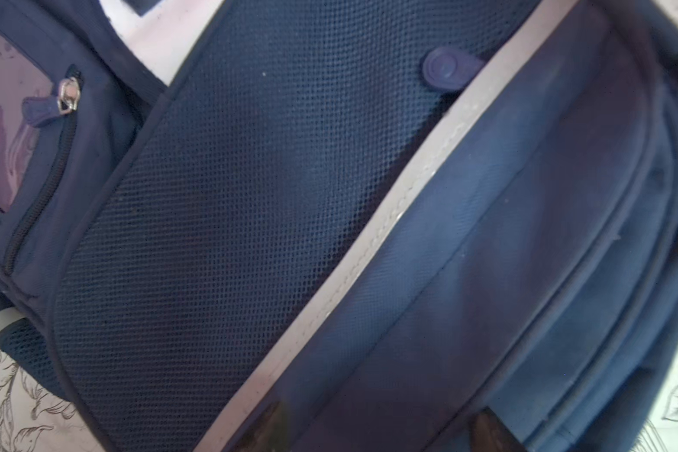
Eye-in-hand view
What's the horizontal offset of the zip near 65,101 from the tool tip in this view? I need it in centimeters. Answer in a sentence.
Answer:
The lateral move that lines the hand up with the zip near 65,101 is 14.8 cm to the left.
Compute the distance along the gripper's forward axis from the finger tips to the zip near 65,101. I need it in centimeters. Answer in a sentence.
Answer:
Counting only the direction the gripper points, the zip near 65,101 is ahead of the jaw tips by 9.6 cm.
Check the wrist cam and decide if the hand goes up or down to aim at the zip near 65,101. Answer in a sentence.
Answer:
To point straight at the zip near 65,101, the robot's hand shifts in its camera picture up.
